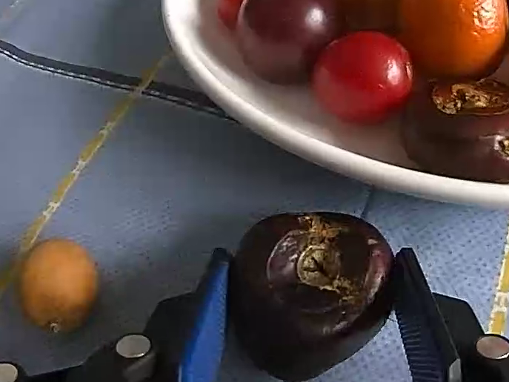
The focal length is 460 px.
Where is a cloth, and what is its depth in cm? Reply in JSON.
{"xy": [43, 110], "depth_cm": 18.7}
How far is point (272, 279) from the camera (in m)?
0.110
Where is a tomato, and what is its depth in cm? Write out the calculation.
Location: (364, 70)
Edge pixels: (313, 77), (412, 77)
Apparent size = 412 - 313 = 99 px
Real size ≈ 3.1 cm
Distance from the camera = focal length × real size / apparent size = 460 × 3.1 / 99 = 14.4 cm
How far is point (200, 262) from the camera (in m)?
0.137
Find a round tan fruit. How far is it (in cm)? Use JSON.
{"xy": [59, 274], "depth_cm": 11.5}
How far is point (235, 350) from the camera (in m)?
0.120
